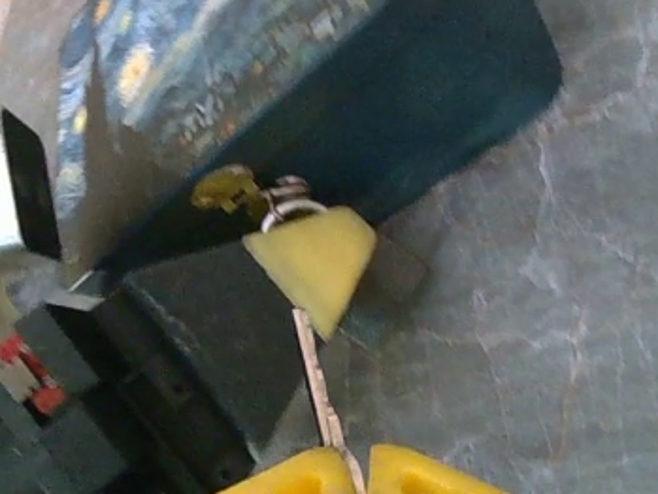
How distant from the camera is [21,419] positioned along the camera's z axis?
0.175 meters

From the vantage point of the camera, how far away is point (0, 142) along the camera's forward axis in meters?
0.202

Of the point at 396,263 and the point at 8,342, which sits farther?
the point at 396,263

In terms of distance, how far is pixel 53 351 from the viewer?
177 mm

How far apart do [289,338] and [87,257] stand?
3.36 inches

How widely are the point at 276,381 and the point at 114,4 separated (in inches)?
6.56

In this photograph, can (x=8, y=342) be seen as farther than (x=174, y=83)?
No

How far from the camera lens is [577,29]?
0.212 m

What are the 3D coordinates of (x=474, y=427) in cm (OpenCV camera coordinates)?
(4.2, 5.1, 21.1)

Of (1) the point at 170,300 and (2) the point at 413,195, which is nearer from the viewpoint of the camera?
(1) the point at 170,300

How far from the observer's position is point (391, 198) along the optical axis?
24.3cm

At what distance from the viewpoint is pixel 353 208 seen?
242 mm

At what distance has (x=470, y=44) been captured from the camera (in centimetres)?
18.5

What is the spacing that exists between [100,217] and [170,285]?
6.3 centimetres

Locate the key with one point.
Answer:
(315, 374)

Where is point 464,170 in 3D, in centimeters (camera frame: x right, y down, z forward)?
(4.4, -2.5, 23.4)

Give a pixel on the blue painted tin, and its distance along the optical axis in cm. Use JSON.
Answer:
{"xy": [304, 10], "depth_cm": 18.7}

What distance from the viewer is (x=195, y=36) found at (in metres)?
0.227

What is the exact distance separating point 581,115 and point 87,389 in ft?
0.490
